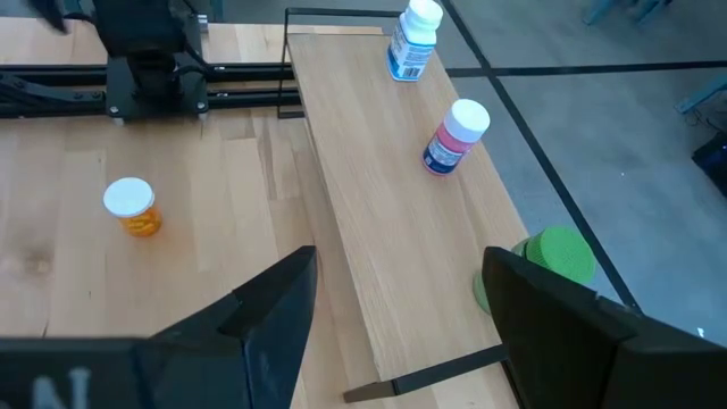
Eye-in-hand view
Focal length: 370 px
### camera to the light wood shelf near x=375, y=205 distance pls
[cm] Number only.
35.2

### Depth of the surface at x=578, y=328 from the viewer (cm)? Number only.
6.4

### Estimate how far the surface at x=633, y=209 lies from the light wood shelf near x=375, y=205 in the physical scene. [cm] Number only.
183.8

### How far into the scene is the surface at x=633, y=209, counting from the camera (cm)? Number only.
169.2

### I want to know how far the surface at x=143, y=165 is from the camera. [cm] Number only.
47.3

